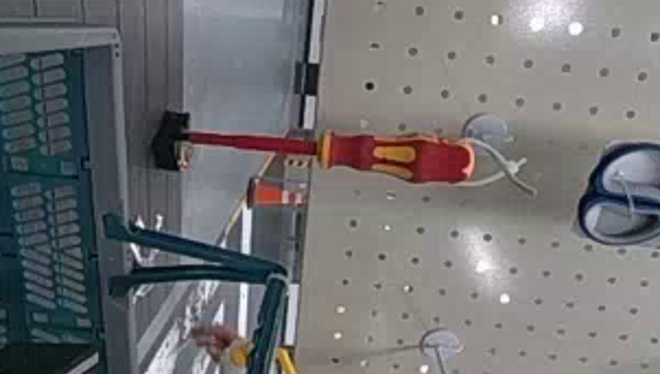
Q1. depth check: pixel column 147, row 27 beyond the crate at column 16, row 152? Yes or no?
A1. Yes.

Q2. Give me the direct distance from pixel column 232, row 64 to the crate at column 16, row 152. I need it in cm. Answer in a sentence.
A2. The distance from pixel column 232, row 64 to the crate at column 16, row 152 is 101.4 centimeters.

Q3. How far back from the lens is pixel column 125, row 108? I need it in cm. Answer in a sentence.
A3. Looking through the camera, pixel column 125, row 108 is about 64.9 centimeters away.

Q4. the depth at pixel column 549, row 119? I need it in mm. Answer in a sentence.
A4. The camera sees pixel column 549, row 119 at a depth of 367 millimeters.

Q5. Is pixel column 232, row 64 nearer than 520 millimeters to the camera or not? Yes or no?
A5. No.

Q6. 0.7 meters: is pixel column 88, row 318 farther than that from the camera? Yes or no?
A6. No.

